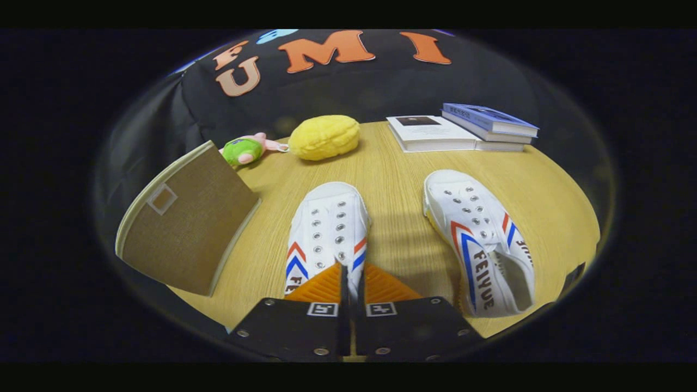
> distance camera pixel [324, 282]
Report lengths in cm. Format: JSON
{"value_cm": 10.6}
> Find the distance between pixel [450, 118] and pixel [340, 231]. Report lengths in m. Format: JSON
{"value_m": 0.507}
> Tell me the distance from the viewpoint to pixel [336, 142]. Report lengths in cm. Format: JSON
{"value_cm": 32.1}
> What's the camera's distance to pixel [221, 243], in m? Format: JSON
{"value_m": 0.199}
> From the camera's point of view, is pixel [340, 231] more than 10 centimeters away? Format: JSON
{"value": true}
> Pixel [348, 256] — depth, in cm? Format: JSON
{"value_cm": 13.8}
